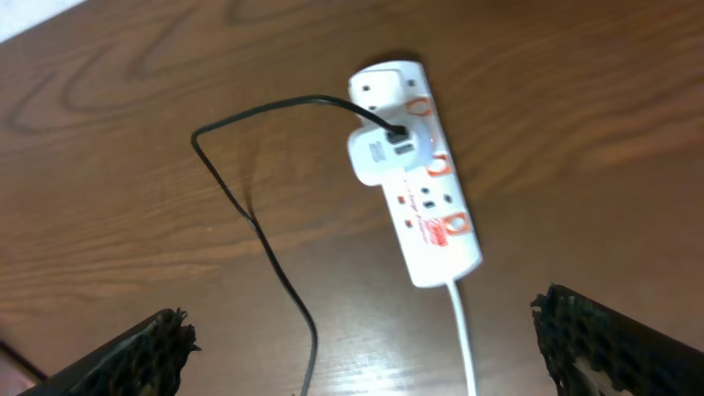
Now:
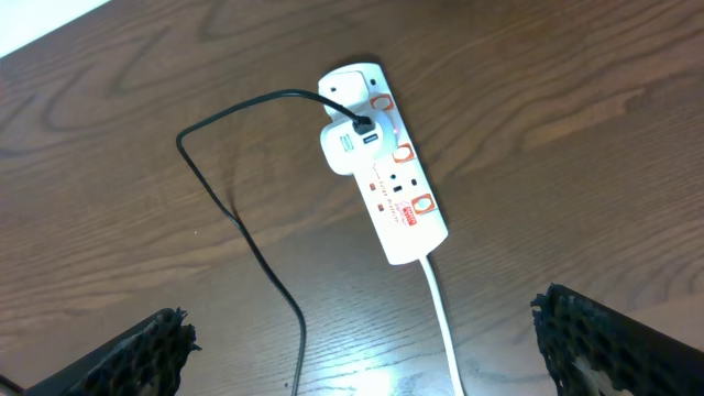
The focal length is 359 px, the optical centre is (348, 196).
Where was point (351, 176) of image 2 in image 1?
[379, 187]
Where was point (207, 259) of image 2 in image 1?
[220, 258]
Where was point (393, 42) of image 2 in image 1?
[437, 39]
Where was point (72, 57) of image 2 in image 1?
[94, 35]
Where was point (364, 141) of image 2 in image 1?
[396, 151]
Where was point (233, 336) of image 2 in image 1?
[242, 339]
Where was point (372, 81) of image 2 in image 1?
[410, 82]
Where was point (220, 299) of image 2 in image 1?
[231, 301]
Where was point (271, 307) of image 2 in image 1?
[283, 315]
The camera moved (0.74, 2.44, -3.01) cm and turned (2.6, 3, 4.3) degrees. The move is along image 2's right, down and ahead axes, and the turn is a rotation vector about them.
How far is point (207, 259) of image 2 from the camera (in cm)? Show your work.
In image 1: (220, 258)
Lens distortion: small
With the camera's turn undone = (220, 258) rotated by (-2.6, -3, -4.3) degrees = (203, 287)
Shift in y = 287 - 259 = 28 px
Pixels from centre = 287 - 196 = 91 px
Depth = (focal length * move down - pixels from centre * move ahead) / shift = (359 * 2.44 - 91 * (-3.01)) / 28 = (875.96 - (-273.91)) / 28 = 1149.87 / 28 = 41.1 cm
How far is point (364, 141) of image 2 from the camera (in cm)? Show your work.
In image 1: (396, 151)
Lens distortion: small
With the camera's turn undone = (396, 151) rotated by (-2.6, -3, -4.3) degrees = (374, 165)
Shift in y = 165 - 141 = 24 px
Pixels from centre = 165 - 196 = -31 px
Depth = (focal length * move down - pixels from centre * move ahead) / shift = (359 * 2.44 - (-31) * (-3.01)) / 24 = (875.96 - 93.31) / 24 = 782.65 / 24 = 32.6 cm
